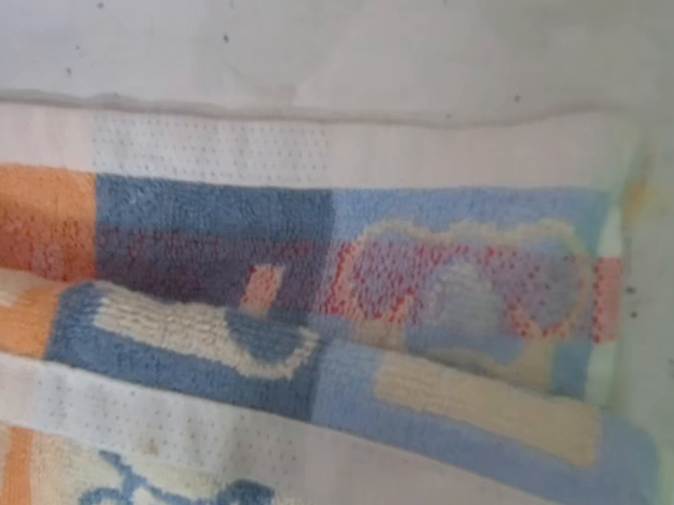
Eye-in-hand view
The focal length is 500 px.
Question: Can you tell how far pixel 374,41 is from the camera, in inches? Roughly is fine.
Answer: 4 inches

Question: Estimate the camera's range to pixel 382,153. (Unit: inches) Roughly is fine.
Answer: 5 inches

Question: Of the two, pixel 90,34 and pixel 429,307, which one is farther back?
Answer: pixel 90,34

